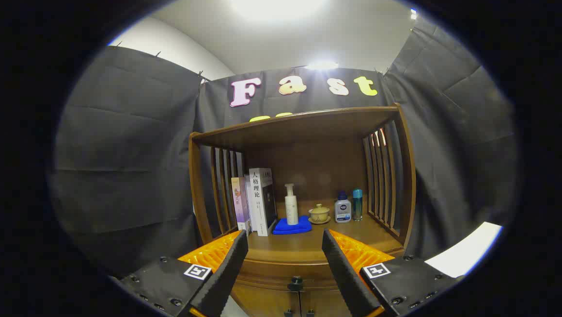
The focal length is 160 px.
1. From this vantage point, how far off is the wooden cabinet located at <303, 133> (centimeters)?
49.0 cm
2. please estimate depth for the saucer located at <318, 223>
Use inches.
20.8 in
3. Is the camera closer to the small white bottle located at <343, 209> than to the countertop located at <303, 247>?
no
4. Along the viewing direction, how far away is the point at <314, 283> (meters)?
0.272 m
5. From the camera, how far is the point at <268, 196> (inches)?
21.9 in
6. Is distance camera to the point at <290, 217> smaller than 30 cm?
no
